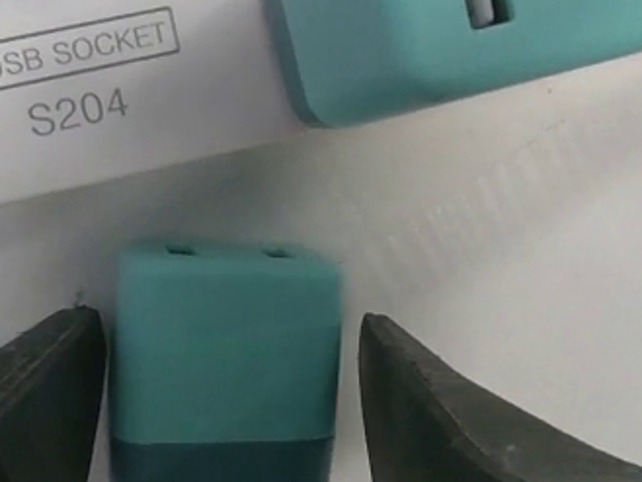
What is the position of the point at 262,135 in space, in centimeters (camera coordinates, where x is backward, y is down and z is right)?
(-12.2, -1.7, -1.0)

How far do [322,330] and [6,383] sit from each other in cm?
5.5

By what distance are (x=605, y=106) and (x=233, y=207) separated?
88 mm

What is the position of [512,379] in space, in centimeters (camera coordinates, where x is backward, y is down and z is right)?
(-18.1, 3.2, 4.4)

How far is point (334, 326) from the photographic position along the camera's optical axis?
0.443 feet

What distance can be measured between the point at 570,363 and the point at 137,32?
0.13m

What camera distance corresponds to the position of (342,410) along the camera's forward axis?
0.17 metres

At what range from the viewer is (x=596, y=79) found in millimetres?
175

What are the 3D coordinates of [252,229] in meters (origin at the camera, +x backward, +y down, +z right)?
(-0.156, -0.002, -0.014)

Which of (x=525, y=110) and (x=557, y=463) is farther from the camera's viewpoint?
(x=525, y=110)

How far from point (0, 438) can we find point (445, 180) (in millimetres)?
109

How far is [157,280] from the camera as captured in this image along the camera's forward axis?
126 mm

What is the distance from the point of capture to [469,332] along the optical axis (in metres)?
0.18

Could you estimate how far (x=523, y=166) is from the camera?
0.17 metres

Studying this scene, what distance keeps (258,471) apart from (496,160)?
8.4cm

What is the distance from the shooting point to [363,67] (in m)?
0.09

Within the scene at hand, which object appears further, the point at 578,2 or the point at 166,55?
the point at 166,55

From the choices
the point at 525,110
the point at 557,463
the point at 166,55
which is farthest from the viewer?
the point at 525,110

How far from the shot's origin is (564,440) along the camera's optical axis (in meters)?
0.09

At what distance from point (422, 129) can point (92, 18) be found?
7.7 centimetres

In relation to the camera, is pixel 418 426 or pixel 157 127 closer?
pixel 418 426

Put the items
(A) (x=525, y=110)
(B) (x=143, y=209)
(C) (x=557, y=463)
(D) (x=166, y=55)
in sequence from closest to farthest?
(C) (x=557, y=463), (D) (x=166, y=55), (B) (x=143, y=209), (A) (x=525, y=110)

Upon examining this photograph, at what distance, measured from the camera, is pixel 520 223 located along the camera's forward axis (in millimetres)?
175
